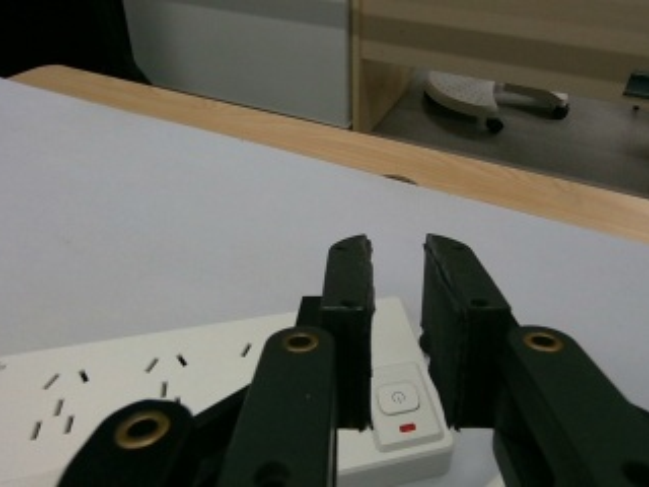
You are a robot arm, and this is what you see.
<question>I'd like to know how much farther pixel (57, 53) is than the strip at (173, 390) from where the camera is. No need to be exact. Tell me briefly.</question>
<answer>1067 millimeters, approximately.</answer>
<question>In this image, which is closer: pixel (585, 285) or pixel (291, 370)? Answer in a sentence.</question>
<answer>I'd say pixel (291, 370).</answer>
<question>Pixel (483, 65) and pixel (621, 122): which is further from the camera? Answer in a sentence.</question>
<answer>Pixel (621, 122) lies farther out.</answer>
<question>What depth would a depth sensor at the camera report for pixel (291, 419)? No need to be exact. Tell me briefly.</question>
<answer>Looks like 59 millimeters.</answer>
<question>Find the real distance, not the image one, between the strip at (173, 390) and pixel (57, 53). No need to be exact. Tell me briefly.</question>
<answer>Estimated: 1390 millimeters.</answer>
